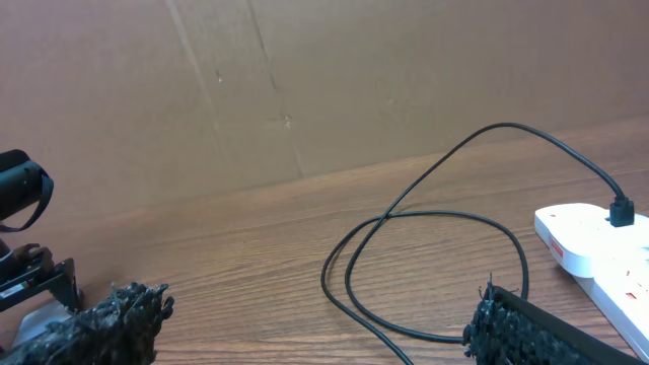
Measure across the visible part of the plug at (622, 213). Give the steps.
Real size ≈ 2.4 cm
Edges: (622, 197), (622, 226)
Size in the image = 226 − 197 = 29 px
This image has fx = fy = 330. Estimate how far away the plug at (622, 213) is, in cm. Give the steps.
Depth = focal length × real size ÷ size in the image = 330 × 2.4 ÷ 29 = 27.3 cm
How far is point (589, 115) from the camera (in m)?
0.549
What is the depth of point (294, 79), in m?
0.589
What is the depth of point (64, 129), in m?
0.695
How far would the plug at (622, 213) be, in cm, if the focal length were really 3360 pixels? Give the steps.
Depth = focal length × real size ÷ size in the image = 3360 × 2.4 ÷ 29 = 278.1 cm
